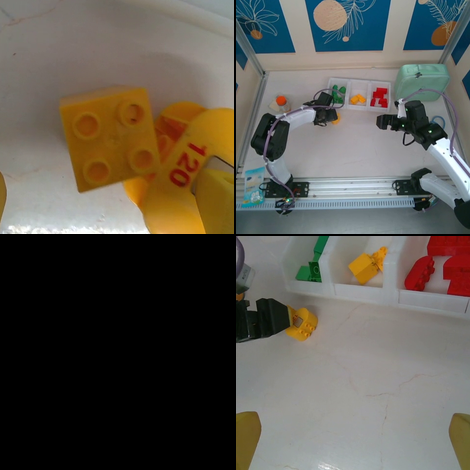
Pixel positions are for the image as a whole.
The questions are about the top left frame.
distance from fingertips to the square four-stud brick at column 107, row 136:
2.1 cm.
